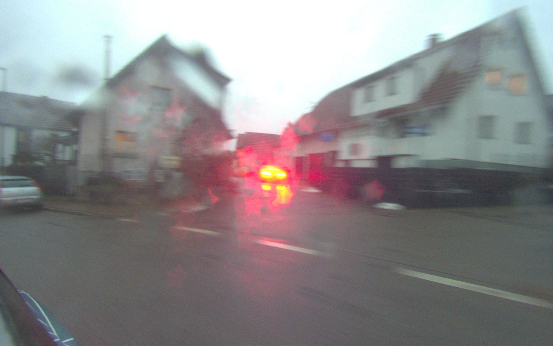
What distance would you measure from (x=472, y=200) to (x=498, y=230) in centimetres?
418

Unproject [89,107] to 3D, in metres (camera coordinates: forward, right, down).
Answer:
(15.21, -9.66, -3.32)

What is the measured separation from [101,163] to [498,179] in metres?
18.5

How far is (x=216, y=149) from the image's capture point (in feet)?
59.8

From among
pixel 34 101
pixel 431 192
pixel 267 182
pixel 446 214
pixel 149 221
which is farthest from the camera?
pixel 34 101

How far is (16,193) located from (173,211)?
6456mm

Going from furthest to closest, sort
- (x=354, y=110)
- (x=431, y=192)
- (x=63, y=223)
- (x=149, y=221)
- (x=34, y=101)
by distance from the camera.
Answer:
(x=34, y=101), (x=354, y=110), (x=149, y=221), (x=431, y=192), (x=63, y=223)

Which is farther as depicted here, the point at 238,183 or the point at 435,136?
the point at 238,183

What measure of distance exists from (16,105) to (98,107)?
18604 mm

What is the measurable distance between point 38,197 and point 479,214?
16.6 m

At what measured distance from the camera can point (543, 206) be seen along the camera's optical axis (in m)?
10.8

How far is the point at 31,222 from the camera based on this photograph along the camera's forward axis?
9.33 meters

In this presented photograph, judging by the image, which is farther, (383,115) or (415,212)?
(383,115)

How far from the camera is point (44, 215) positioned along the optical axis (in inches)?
432

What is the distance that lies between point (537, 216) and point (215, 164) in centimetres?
1201

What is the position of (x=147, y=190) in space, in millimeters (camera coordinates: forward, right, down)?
(11857, -5160, 730)

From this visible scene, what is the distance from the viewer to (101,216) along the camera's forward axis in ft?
34.3

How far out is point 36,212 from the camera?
11.9 meters

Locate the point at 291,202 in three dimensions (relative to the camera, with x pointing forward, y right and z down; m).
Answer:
(11.86, 0.78, 1.23)

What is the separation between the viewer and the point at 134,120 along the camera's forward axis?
16142 mm

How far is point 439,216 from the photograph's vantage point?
349 inches

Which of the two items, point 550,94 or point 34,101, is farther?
point 34,101

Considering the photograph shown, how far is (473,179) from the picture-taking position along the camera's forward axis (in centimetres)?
1085
